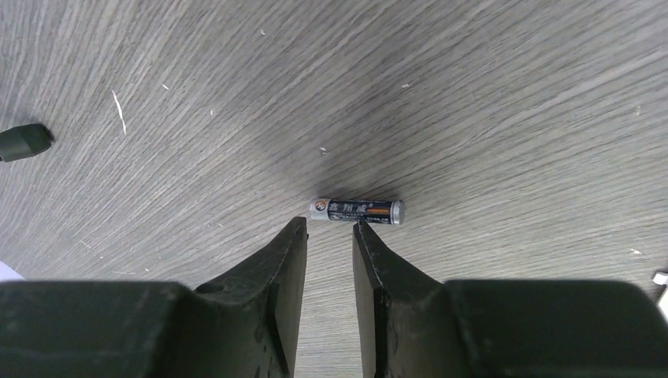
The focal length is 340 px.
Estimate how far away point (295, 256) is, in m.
0.109
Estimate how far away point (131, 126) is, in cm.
17.9
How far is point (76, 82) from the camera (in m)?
0.174
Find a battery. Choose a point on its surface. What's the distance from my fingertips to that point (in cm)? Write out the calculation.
Where the fingertips would meet: pixel (328, 228), depth ~ 14.9 cm
Battery: pixel (374, 212), depth ~ 14.3 cm
Ahead = object depth - fingertip depth = 14.3 - 14.9 = -0.6 cm
Right of the fingertips ~ 1.9 cm
Down from the fingertips ~ -0.8 cm
Distance = sqrt(ahead**2 + right**2 + down**2) = sqrt((-0.6)**2 + 1.9**2 + (-0.8)**2) = 2.1 cm
